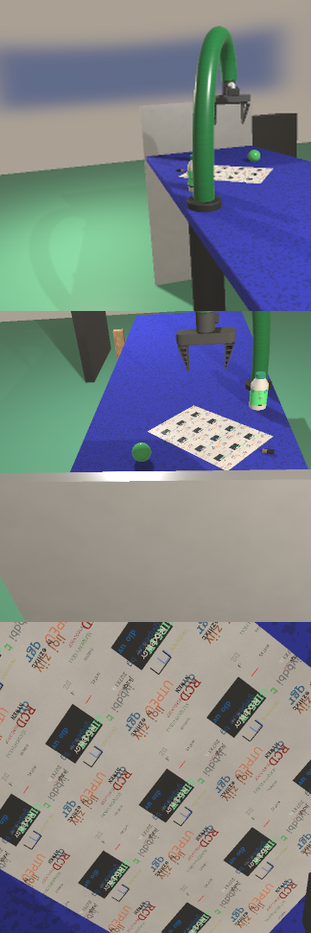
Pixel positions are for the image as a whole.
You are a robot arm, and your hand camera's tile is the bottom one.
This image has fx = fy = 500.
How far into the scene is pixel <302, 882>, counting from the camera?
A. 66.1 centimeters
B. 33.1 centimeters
B
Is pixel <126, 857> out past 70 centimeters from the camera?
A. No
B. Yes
A
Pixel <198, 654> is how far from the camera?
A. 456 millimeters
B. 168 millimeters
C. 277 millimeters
C
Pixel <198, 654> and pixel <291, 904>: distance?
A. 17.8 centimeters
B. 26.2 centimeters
A
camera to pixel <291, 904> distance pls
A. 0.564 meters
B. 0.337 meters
B
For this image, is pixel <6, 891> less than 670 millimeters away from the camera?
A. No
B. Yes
B
